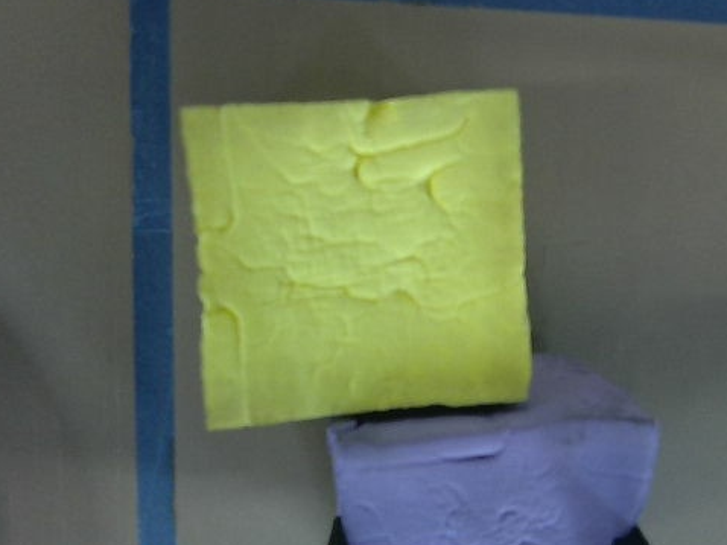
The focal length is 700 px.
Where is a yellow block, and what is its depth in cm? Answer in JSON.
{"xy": [358, 223], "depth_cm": 12.9}
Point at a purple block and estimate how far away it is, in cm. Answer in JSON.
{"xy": [484, 519], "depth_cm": 13.7}
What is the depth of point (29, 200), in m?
0.18
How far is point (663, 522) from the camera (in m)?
0.21
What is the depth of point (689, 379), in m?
0.20
